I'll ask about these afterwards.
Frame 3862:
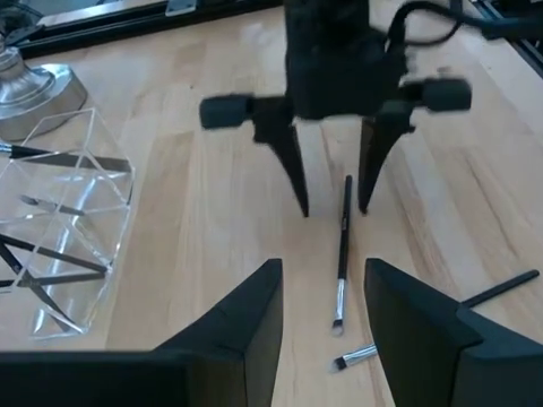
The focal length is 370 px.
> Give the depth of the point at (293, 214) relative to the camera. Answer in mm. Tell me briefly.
Close to 319 mm.
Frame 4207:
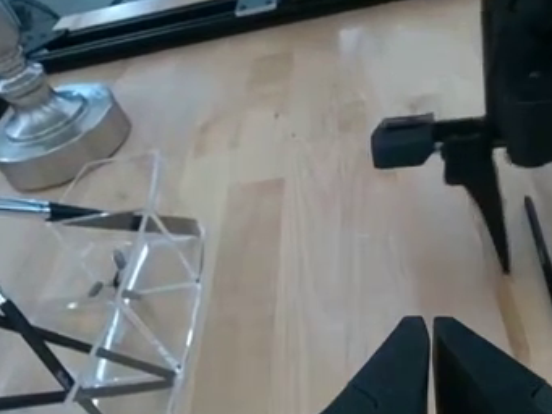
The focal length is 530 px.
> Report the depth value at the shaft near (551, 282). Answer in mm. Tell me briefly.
Depth: 289 mm.
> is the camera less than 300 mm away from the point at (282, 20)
no
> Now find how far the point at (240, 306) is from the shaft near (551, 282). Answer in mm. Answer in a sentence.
They're about 200 mm apart.
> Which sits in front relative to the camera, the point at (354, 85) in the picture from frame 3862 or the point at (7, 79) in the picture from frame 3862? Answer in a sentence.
The point at (354, 85) in the picture from frame 3862 is in front.
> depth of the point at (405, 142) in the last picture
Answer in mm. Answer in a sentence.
That's 270 mm.
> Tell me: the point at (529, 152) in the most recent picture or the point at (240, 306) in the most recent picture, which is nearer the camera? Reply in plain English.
Going with the point at (529, 152) in the most recent picture.
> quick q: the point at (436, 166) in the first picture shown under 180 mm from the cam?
no
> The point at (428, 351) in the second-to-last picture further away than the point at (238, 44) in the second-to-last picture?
no
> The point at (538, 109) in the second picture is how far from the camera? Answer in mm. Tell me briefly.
Around 198 mm.
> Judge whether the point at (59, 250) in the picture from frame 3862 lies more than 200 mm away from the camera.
yes
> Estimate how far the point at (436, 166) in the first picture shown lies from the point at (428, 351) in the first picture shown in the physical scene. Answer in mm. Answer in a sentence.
They're about 288 mm apart.
